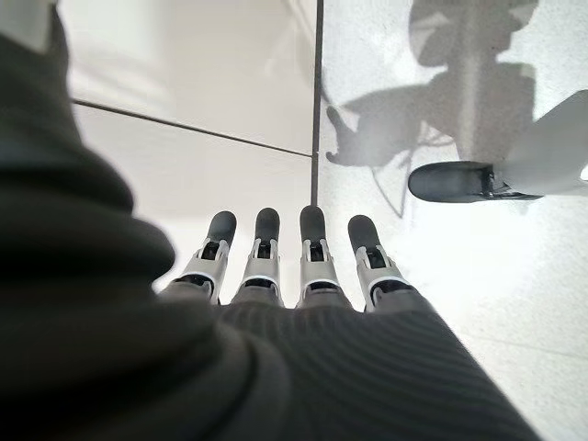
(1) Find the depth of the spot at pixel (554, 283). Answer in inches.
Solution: It's roughly 14 in from the lens.
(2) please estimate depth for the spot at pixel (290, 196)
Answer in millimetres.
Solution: It's roughly 396 mm from the lens.
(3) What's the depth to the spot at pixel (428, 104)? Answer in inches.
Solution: The spot at pixel (428, 104) sits about 16 in away.
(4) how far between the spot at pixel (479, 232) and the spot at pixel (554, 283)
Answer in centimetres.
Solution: Roughly 11 cm.
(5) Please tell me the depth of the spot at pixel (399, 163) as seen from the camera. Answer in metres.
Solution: Looks like 0.44 m.
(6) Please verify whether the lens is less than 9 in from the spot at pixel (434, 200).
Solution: No
